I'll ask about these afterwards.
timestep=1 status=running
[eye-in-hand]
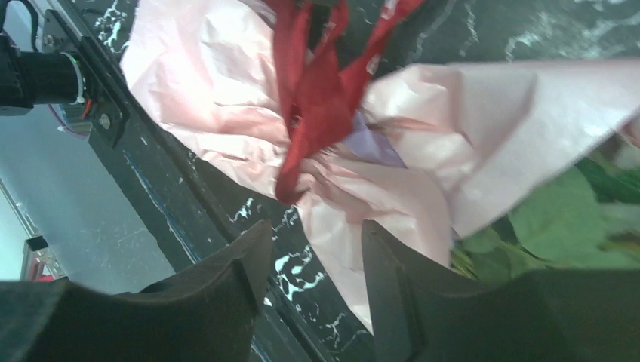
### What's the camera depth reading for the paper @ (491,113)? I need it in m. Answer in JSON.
{"value_m": 0.143}

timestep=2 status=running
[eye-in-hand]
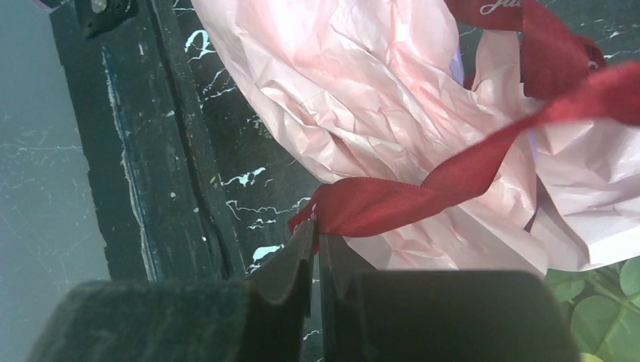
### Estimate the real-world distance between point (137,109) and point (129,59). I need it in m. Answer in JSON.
{"value_m": 0.054}

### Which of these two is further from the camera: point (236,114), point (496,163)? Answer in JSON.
{"value": "point (236,114)"}

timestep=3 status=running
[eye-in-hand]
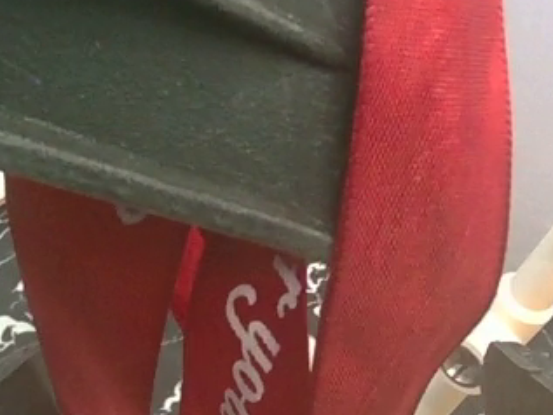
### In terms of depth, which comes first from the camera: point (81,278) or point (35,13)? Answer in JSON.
{"value": "point (35,13)"}

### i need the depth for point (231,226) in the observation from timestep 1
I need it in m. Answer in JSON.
{"value_m": 0.350}

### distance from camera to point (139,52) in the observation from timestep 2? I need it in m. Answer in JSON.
{"value_m": 0.322}

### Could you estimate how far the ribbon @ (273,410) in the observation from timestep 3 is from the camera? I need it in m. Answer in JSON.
{"value_m": 0.101}

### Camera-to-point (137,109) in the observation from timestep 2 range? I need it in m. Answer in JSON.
{"value_m": 0.320}

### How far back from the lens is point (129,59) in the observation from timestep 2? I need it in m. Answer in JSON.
{"value_m": 0.326}

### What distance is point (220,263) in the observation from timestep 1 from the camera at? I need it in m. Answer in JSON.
{"value_m": 0.092}

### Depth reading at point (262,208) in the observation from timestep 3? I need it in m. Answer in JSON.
{"value_m": 0.088}

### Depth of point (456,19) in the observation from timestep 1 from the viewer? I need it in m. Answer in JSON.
{"value_m": 0.190}

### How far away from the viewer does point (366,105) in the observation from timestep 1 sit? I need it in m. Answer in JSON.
{"value_m": 0.189}

